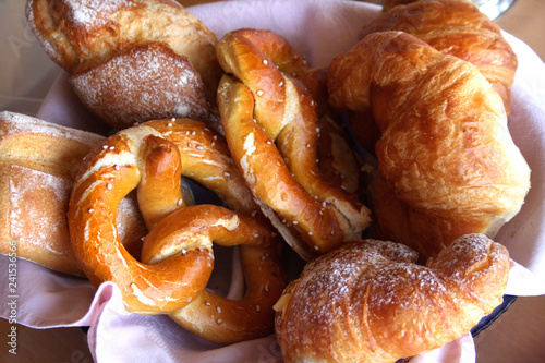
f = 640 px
Q1. What's the camera's distance to the pretzel knot seen at <282, 143>? [millimeters]
A1. about 390mm

Q2. Need depth of the golden brown croissant seen at <388, 300> from the camera. [millimeters]
A2. about 299mm

Q3. Please report the distance between the lens and the surface at <420, 166>. [millimeters]
A3. about 344mm

Q4. For this image, determine the depth of the surface at <408, 104>. [millimeters]
A4. about 355mm

Q5. How far off is the pretzel knot seen at <282, 143> from the golden brown croissant seen at <388, 300>? [millimeters]
A5. about 130mm

Q6. Could you estimate how far the surface at <400, 299> is from the camera? [millimeters]
A6. about 297mm

